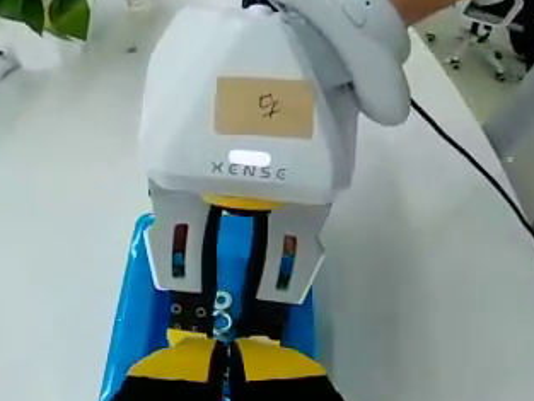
For the tan sticker, the width is 0.6 in.
Comparing the blue container and the tan sticker, the more distant object is the blue container.
The longest measurement of the tan sticker is around 1.0 in.
